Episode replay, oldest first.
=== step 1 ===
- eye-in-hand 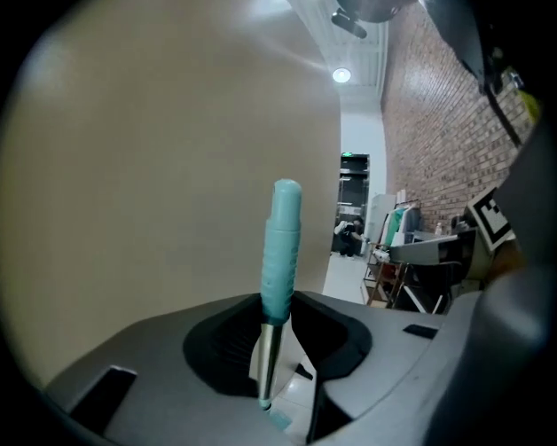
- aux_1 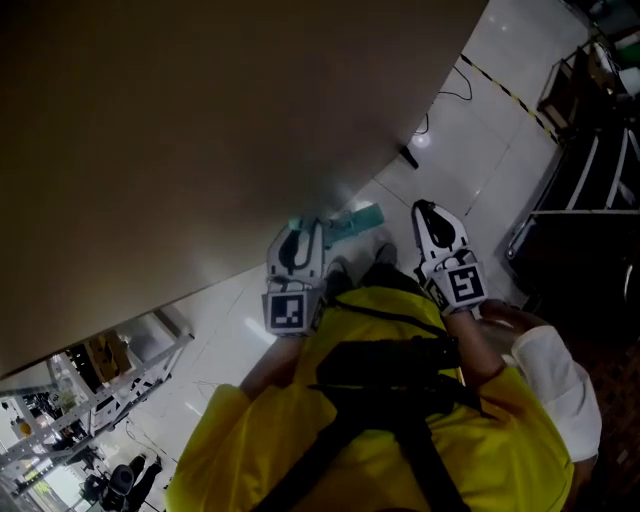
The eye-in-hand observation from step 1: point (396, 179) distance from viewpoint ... 2.52 meters.
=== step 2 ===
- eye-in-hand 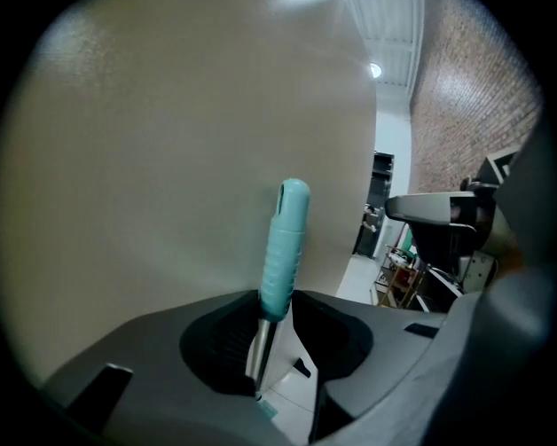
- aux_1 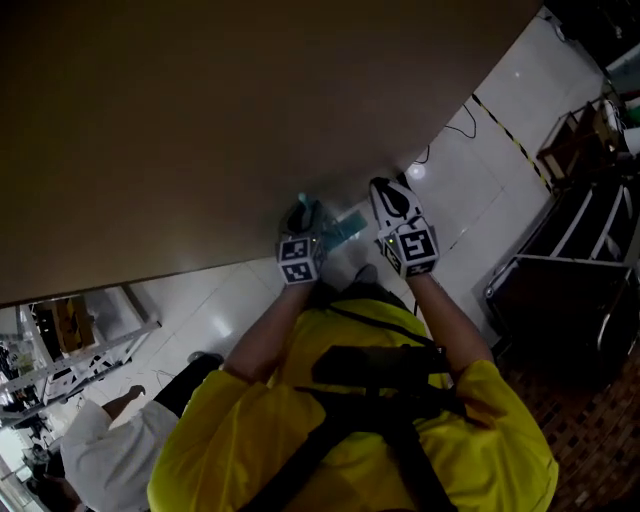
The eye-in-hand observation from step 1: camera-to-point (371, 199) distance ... 3.52 meters.
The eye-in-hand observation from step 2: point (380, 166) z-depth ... 3.28 meters.
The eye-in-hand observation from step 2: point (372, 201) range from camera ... 3.53 meters.
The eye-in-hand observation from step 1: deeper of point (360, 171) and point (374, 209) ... Point (360, 171).
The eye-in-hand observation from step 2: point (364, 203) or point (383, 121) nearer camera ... Point (364, 203).
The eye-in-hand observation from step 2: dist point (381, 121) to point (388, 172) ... 1.72 meters.
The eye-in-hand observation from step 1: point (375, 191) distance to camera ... 3.42 meters.
